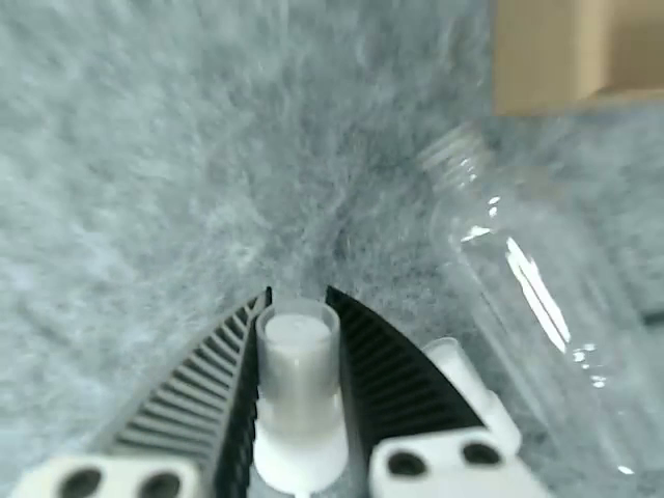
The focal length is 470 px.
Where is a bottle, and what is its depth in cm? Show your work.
Location: (543, 293)
Edge pixels: (488, 342), (608, 264)
Size in pixels = √((608 − 488)² + (342 − 264)²) = 143 px
Physical size ≈ 4.9 cm
Distance = focal length × physical size / size in pixels = 470 × 4.9 / 143 = 16.1 cm
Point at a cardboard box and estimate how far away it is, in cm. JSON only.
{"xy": [565, 54], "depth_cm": 10.2}
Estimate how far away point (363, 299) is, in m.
0.165
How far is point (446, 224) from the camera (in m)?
0.161
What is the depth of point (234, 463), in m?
0.087
